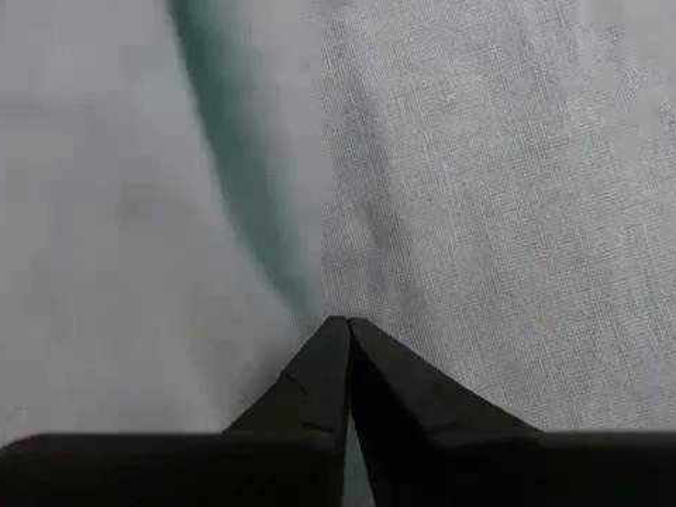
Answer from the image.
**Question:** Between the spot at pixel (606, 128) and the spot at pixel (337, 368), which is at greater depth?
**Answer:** spot at pixel (606, 128)

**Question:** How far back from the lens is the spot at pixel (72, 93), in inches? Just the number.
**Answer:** 4.2

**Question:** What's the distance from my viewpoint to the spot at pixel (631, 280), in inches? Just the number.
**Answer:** 4.3

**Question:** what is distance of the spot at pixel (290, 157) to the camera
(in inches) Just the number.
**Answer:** 4.3

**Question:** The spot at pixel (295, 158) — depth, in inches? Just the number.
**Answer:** 4.3

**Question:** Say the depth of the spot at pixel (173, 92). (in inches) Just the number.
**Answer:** 4.2

